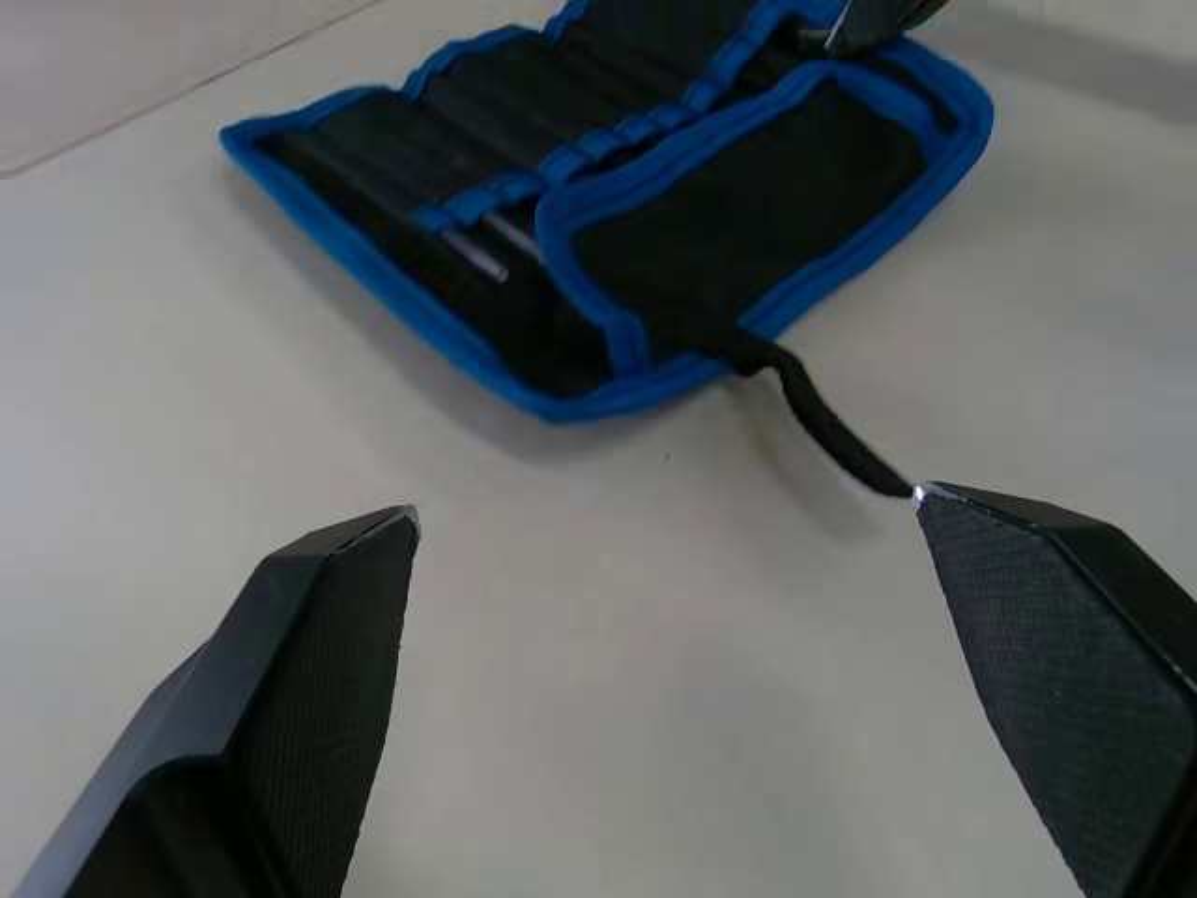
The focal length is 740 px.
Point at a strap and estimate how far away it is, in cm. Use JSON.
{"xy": [750, 354], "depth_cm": 18.8}
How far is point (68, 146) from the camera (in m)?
0.231
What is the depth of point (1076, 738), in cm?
6.8
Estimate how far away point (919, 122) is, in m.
0.253
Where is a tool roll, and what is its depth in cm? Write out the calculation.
Pixel: (605, 201)
Edges: (267, 118), (881, 254)
Size in pixels = sqrt((881 - 267)^2 + (254 - 118)^2) = 629 px
Actual size: about 20.2 cm
Distance = focal length * actual size / size in pixels = 740 * 20.2 / 629 = 23.8 cm
